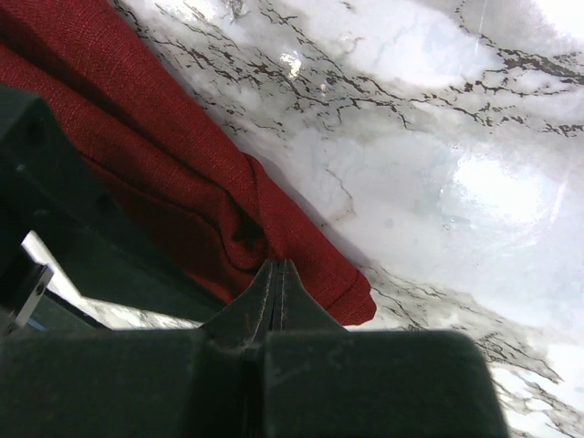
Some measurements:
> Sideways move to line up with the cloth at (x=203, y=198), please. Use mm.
With respect to the gripper tips, the lateral displacement of the cloth at (x=203, y=198) is 33 millimetres to the left.
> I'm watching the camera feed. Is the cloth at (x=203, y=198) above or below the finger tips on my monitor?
The cloth at (x=203, y=198) appears above the finger tips in the frame.
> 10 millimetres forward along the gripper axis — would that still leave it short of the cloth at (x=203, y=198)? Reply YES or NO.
YES
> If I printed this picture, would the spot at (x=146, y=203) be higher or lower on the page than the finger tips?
In the picture, the spot at (x=146, y=203) appears higher than the finger tips.
